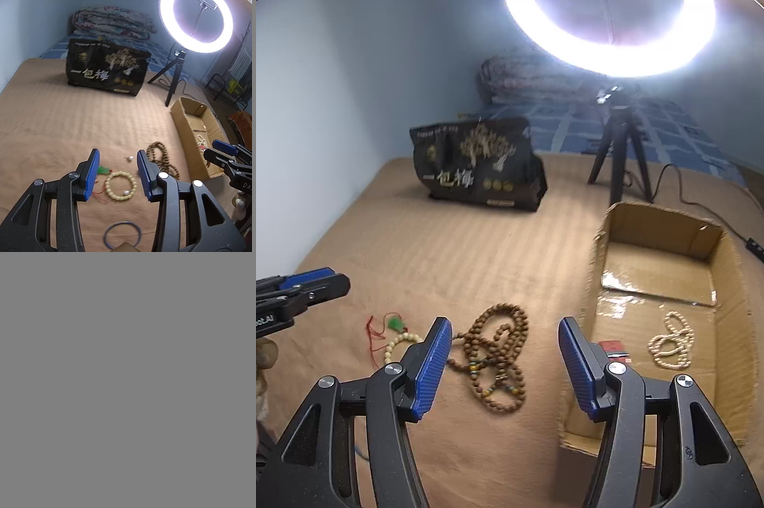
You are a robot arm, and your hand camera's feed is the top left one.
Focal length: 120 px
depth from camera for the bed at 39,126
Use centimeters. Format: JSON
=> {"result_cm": 22.4}
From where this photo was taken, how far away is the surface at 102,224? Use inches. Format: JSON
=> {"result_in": 6.2}
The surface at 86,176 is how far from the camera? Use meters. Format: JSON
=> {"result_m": 0.074}
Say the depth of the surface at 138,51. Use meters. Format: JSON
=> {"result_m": 0.279}
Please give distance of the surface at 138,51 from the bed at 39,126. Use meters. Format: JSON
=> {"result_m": 0.314}
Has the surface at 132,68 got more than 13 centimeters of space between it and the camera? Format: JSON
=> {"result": true}
